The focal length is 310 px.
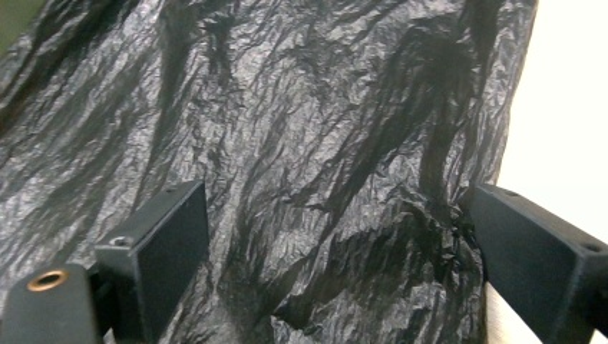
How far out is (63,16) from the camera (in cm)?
16.2

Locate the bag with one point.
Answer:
[309, 165]

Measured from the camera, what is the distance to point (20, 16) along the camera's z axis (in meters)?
0.17
